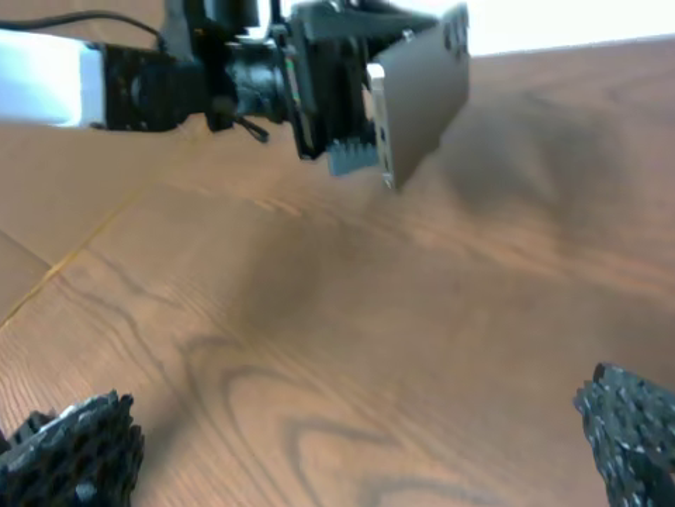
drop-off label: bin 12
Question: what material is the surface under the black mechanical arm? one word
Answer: wood

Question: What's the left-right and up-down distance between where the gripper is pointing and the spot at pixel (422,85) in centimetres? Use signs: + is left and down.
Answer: (-4.8, -4.8)

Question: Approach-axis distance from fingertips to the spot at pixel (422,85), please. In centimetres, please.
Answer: 21.9

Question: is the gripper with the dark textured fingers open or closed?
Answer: it's open

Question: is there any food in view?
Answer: no, there isn't any food in view.

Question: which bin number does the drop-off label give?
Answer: the label says bin 12.

